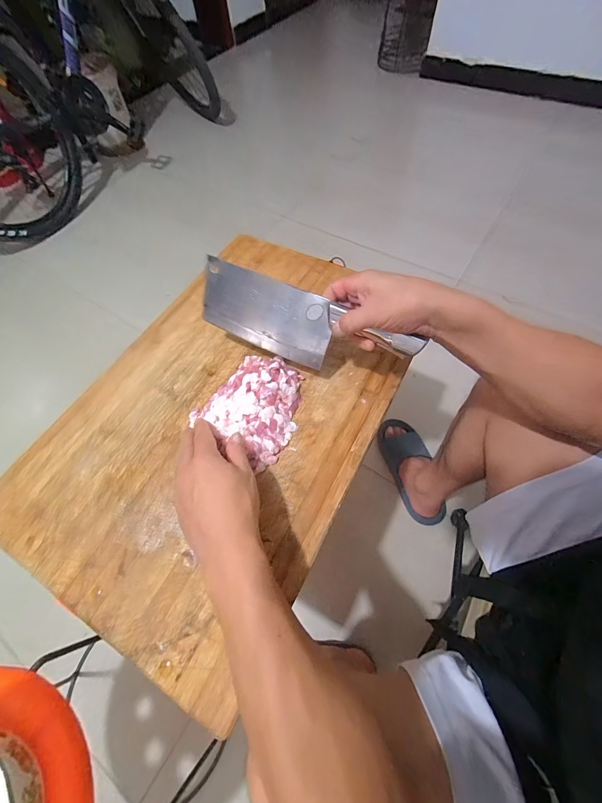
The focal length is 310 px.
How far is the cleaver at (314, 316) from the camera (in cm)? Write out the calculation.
Edge pixels: (205, 270), (416, 355)
Real size ≈ 28.9 cm
Size in the image = sqrt((416 - 205)^2 + (355 - 270)^2) = 227 px
Distance = focal length * real size / size in the image = 310 * 28.9 / 227 = 39.5 cm
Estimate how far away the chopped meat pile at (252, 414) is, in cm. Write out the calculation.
Edge pixels: (281, 359), (224, 439)
Real size ≈ 12.8 cm
Size in the image = sqrt((281 - 224)^2 + (439 - 359)^2) = 98 px
Distance = focal length * real size / size in the image = 310 * 12.8 / 98 = 40.5 cm
